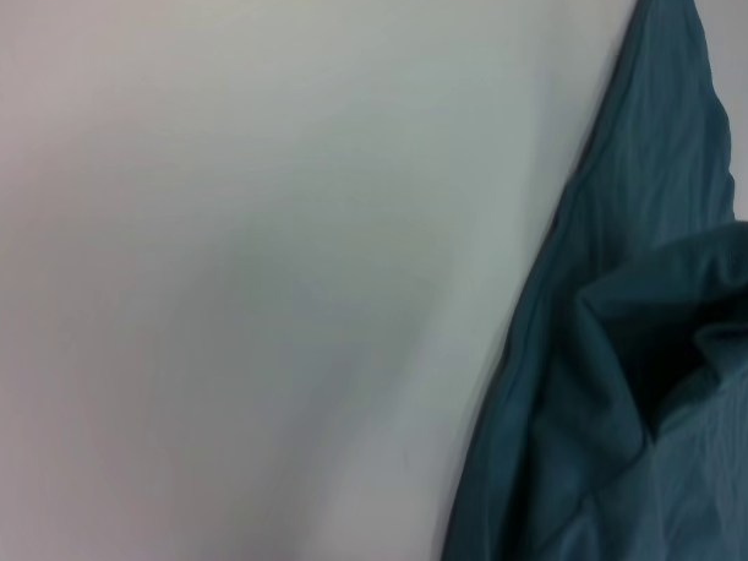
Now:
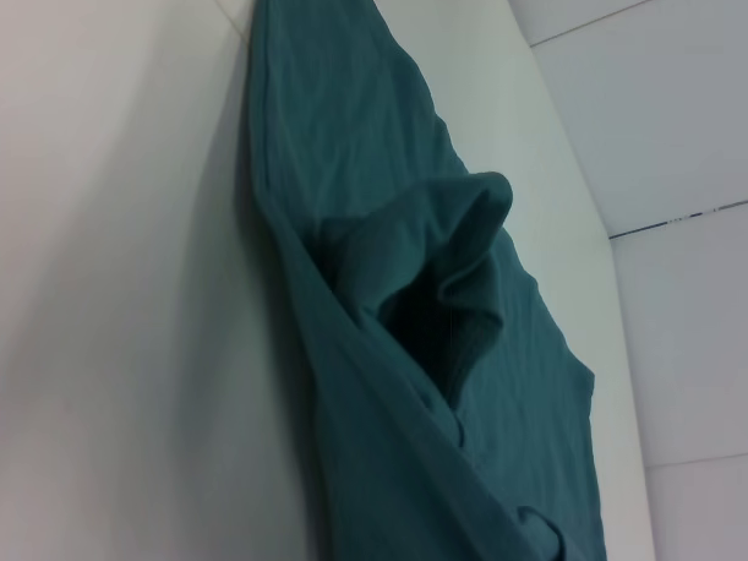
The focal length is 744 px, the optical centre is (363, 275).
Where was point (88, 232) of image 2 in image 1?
[508, 191]
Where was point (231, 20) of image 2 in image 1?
[613, 36]
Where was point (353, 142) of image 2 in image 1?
[670, 175]
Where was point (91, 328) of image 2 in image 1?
[496, 273]
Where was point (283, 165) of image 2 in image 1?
[625, 179]
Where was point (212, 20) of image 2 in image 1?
[603, 32]
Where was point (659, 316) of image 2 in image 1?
out of view
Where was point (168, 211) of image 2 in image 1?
[551, 191]
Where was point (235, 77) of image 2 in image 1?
[608, 88]
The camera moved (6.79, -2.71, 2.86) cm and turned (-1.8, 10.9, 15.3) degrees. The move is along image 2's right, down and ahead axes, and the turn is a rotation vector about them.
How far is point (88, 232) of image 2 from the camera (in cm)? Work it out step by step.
Same point in image 1: (508, 191)
Lens distortion: small
Without the rotation = (508, 191) rotated by (1.8, -10.9, -15.3) degrees = (337, 153)
Parallax in x = 337 - 88 = 249 px
Pixels from centre = 337 - 363 = -26 px
Depth = (focal length × move right - pixels from centre × move ahead) / parallax = (744 × 6.79 - (-26) × 2.86) / 249 = (5051.76 - (-74.36)) / 249 = 5126.12 / 249 = 20.6 cm
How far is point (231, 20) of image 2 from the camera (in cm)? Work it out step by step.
Same point in image 1: (613, 36)
Lens distortion: small
Without the rotation = (613, 36) rotated by (1.8, -10.9, -15.3) degrees = (395, -19)
Parallax in x = 395 - 231 = 164 px
Pixels from centre = 395 - 363 = 32 px
Depth = (focal length × move right - pixels from centre × move ahead) / parallax = (744 × 6.79 - 32 × 2.86) / 164 = (5051.76 - 91.52) / 164 = 4960.24 / 164 = 30.2 cm
